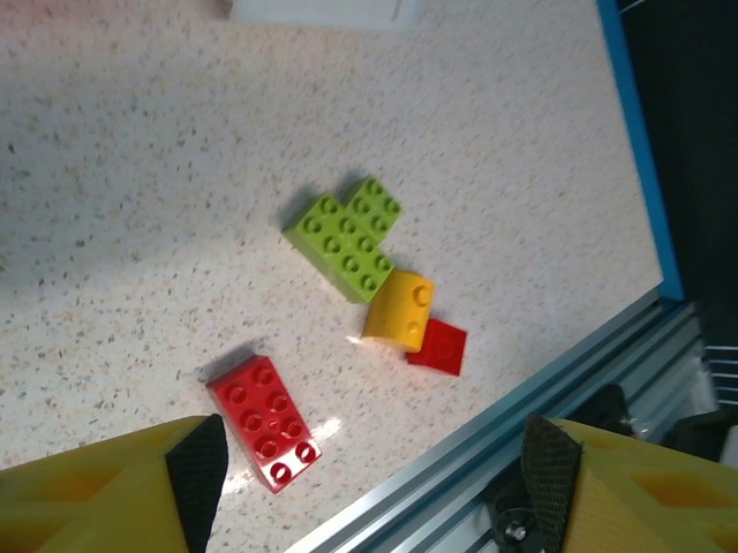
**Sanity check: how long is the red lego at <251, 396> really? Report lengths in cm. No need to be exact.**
About 6cm.

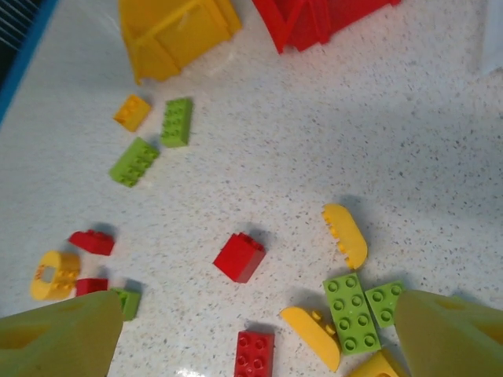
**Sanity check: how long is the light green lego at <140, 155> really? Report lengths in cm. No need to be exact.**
About 6cm.

